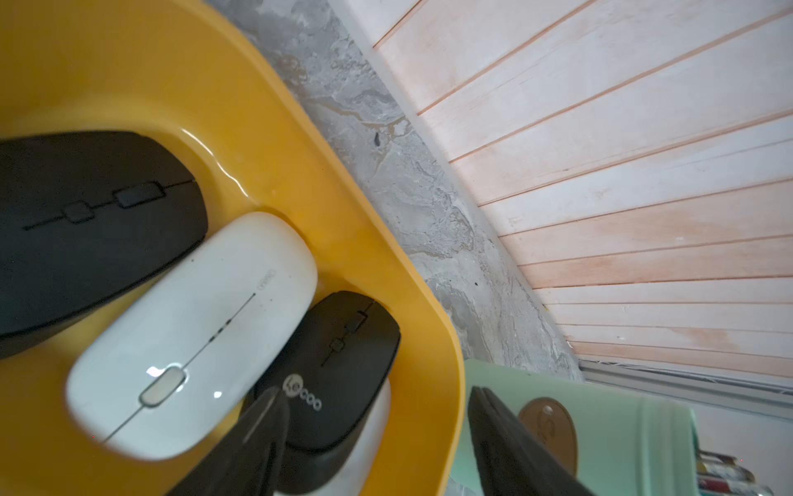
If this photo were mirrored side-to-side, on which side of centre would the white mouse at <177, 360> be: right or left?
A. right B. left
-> A. right
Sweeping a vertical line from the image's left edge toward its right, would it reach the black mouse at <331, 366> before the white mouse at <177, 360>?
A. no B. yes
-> A. no
